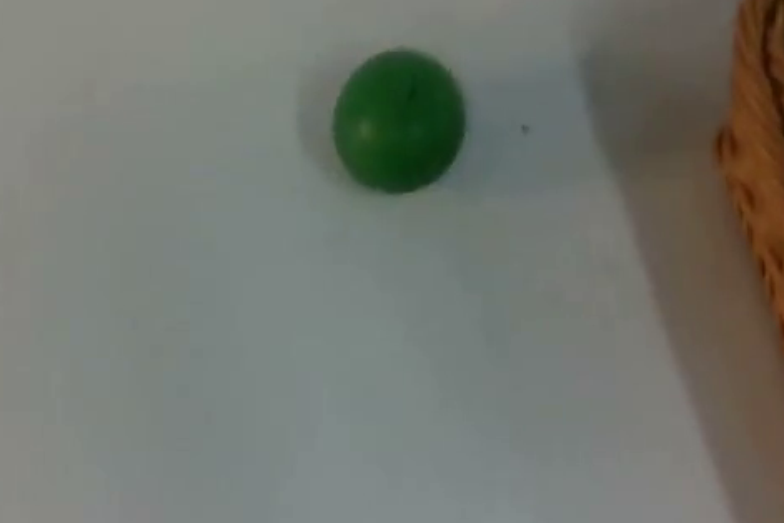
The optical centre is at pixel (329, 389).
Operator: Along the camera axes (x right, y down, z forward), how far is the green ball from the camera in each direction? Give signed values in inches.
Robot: (0.9, -3.3, 12.7)
